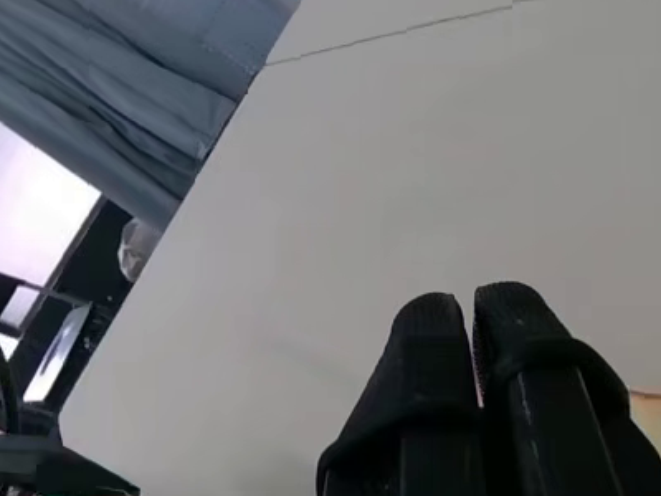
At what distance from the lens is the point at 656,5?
241 millimetres

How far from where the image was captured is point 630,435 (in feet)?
0.209

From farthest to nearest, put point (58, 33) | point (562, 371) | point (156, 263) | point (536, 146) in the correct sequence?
point (58, 33) → point (156, 263) → point (536, 146) → point (562, 371)

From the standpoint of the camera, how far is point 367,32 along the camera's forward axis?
484 mm

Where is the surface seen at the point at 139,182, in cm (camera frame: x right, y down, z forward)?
(-36.7, -12.6, 131.2)

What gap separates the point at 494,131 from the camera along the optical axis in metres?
0.287

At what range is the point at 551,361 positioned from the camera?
68 millimetres

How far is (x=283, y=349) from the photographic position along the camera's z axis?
344 millimetres

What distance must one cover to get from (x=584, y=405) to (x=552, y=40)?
0.259 meters

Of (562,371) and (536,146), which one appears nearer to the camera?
(562,371)

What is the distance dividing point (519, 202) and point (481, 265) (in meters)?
0.029

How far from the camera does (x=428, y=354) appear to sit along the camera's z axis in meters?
0.073

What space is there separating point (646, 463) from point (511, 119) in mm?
239

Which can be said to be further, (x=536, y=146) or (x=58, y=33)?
(x=58, y=33)

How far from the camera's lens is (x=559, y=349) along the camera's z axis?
6.8cm

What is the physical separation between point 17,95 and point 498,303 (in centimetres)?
139.6

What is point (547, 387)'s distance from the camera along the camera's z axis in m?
0.065

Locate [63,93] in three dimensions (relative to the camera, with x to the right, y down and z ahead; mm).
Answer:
(-518, -302, 1332)

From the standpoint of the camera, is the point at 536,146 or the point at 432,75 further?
the point at 432,75

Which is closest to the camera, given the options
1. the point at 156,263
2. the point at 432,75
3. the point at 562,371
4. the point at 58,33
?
the point at 562,371

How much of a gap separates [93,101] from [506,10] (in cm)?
116.0

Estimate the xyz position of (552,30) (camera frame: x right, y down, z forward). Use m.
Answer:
(0.102, -0.100, 0.290)

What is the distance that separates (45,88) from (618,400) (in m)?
1.426
